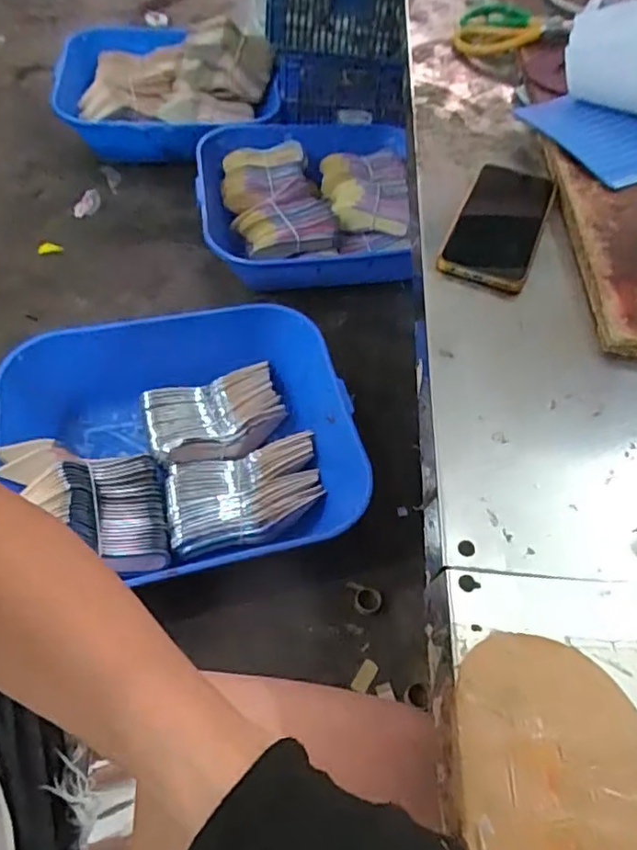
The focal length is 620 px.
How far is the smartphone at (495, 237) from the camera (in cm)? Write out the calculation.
Edge pixels: (515, 170), (477, 284)
Physical span across the line of sight ≈ 10.8 cm
Span in pixels = sqrt((515 - 477)^2 + (284 - 170)^2) = 120 px
Depth = focal length * physical span / span in pixels = 620 * 10.8 / 120 = 55.8 cm
